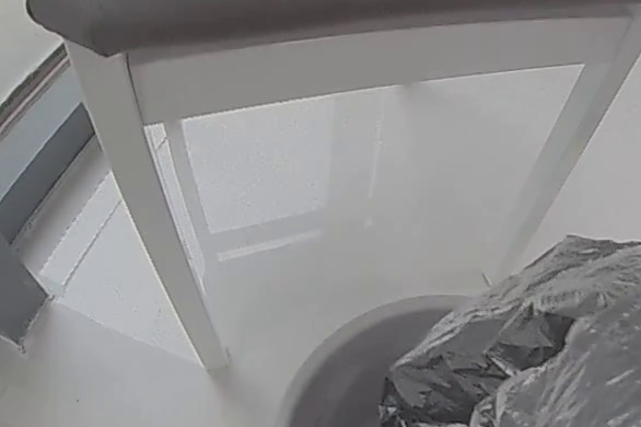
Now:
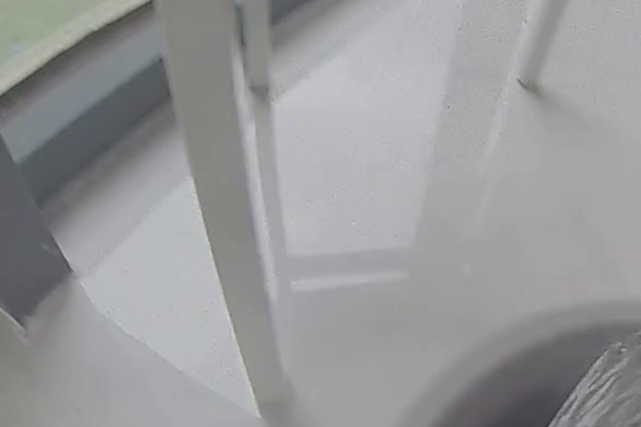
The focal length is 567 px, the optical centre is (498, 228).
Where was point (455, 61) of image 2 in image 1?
hidden
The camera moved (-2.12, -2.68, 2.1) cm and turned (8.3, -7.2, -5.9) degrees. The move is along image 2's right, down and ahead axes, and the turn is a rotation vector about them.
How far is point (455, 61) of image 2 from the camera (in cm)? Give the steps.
Match in image 1: hidden, so can't triangulate
Estimated depth ~ 71.6 cm
